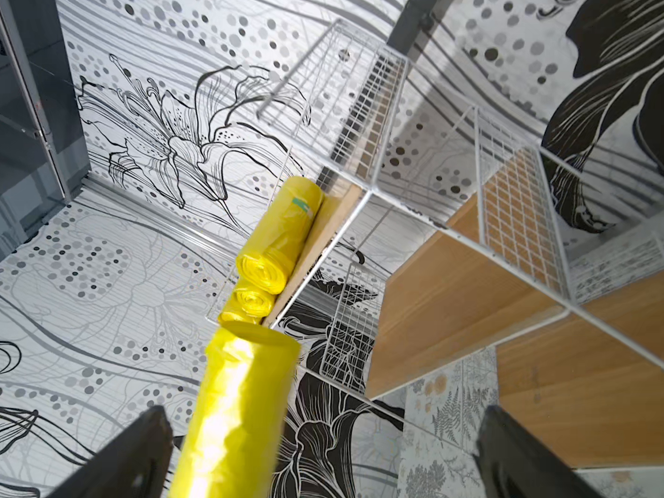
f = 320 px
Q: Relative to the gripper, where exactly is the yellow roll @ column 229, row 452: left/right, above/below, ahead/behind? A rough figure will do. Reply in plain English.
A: The three-part move needed to put the fingertips on the yellow roll @ column 229, row 452 is 0.04 m to the left, 0.05 m down and 0.02 m forward.
